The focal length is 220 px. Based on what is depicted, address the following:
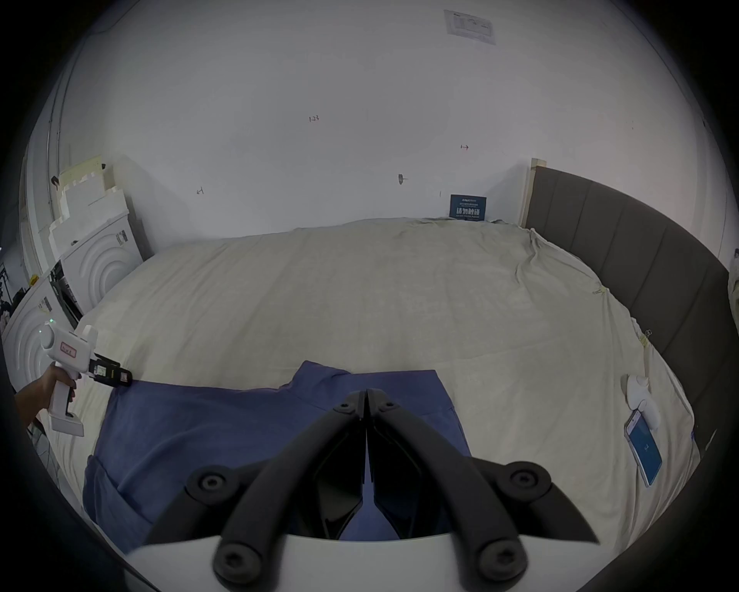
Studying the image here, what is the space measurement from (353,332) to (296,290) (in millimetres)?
189

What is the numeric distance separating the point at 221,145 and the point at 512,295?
1.231 meters

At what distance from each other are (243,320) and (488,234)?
31.42 inches

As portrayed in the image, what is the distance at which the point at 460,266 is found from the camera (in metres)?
0.526

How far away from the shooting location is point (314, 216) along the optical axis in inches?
35.95

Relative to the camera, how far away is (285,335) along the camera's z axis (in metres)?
0.365

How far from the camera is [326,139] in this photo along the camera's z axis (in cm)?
72.2

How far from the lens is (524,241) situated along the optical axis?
0.632 m

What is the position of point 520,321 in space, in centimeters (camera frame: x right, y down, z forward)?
(28.9, 4.8, 35.5)

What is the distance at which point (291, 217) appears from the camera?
0.915 metres

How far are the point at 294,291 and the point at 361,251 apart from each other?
0.237 m

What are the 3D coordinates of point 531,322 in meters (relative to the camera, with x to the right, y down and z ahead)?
(0.315, 0.050, 0.349)

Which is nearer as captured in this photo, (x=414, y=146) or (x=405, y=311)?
(x=405, y=311)

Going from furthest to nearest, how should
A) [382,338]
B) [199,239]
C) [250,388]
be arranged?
1. [199,239]
2. [382,338]
3. [250,388]

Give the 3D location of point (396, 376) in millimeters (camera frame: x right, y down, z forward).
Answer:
(35, 106, 276)

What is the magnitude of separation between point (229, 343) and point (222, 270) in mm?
375

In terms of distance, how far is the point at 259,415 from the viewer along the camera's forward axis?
0.791 feet

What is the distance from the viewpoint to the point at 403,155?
761mm

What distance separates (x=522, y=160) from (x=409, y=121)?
0.545 m

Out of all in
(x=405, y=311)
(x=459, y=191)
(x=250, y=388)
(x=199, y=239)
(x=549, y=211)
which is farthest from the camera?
(x=199, y=239)

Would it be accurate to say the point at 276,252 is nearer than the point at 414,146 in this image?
Yes

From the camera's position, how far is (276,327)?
0.382 metres

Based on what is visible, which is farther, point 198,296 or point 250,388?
point 198,296
